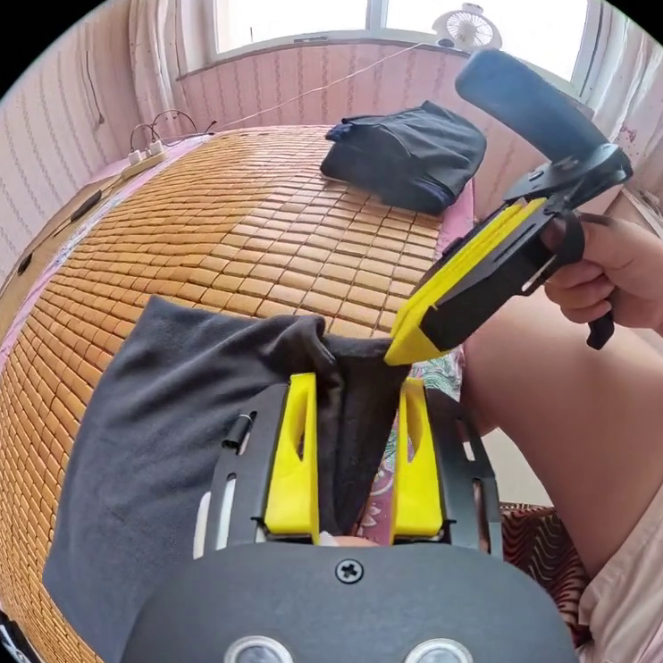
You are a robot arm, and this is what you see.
Where in the image do you see a bamboo mat, and how far from the camera (in inches)?
(241, 222), 18 inches

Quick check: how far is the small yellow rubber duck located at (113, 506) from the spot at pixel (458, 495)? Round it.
No small yellow rubber duck in view, so I can't say.

Give me the range from the camera to the folded dark navy garment located at (409, 151). Round it.
About 16 inches.

